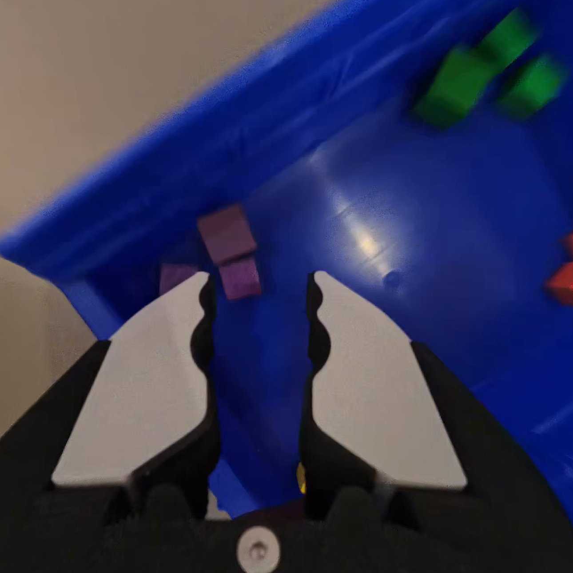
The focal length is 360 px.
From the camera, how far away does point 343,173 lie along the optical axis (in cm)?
22.2

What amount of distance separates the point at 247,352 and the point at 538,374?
176 mm

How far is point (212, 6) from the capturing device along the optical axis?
0.21m

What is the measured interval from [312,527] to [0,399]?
239 mm

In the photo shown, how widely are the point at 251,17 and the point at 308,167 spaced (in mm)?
89

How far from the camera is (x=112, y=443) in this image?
64 mm

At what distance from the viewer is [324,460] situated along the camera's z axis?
0.07 meters

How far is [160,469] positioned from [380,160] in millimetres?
210

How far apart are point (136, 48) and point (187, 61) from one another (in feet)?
0.10

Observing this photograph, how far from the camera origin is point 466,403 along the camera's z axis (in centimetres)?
7.8

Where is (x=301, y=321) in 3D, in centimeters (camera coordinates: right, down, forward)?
(0.8, 2.3, 22.4)

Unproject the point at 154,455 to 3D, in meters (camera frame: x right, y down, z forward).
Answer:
(-0.024, 0.031, 0.062)

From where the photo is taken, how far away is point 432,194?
229mm

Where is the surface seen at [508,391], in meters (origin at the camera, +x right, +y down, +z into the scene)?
(0.133, 0.065, 0.223)

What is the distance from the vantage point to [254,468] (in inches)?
7.99

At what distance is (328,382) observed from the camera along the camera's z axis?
0.265ft

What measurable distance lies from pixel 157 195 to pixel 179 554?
12.7 cm

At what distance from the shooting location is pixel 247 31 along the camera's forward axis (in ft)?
0.69
